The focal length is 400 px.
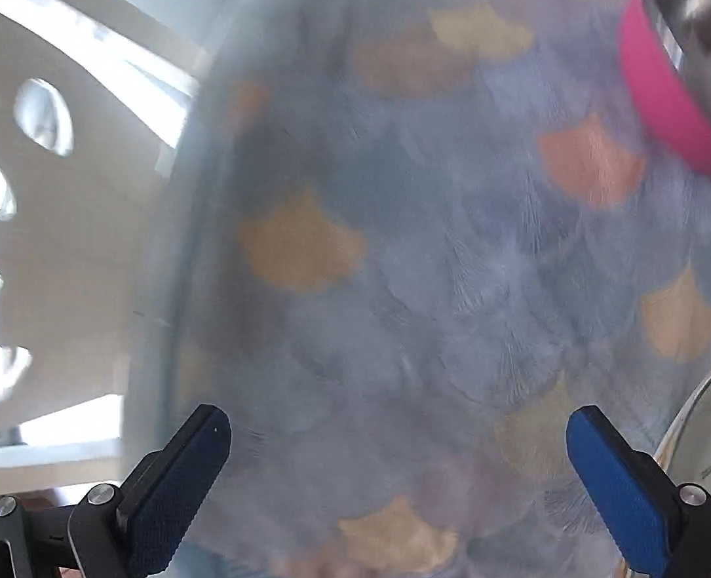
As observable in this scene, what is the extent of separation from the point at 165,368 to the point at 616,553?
0.258 meters

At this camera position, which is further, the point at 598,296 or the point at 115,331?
the point at 115,331

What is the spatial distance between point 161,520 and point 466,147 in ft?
0.581

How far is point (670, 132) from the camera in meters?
0.134

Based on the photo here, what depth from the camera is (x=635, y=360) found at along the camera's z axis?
15.4 centimetres

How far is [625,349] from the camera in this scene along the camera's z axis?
15.5 centimetres

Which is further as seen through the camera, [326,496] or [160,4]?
[160,4]

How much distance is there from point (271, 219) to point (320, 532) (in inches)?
5.95

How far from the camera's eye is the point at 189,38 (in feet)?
0.805

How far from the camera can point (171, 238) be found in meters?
0.191

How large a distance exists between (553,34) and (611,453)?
205 mm

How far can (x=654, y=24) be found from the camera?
0.106 metres

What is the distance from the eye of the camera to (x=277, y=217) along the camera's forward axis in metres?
0.180

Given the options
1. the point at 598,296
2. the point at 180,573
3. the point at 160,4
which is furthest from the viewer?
the point at 160,4

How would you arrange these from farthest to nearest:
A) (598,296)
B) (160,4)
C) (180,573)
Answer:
(160,4) → (180,573) → (598,296)

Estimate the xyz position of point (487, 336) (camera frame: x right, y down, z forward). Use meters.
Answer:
(0.056, 0.020, 0.165)

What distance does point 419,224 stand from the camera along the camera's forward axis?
171 millimetres

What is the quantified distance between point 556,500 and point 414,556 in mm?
74

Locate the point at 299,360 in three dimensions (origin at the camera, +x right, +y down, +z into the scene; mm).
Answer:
(-25, 32, 176)

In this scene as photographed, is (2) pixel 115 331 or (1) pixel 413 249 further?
(2) pixel 115 331

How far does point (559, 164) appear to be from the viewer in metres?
0.164

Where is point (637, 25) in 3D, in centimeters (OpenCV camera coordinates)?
(12.7, -12.5, 12.2)

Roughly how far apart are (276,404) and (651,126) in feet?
0.759
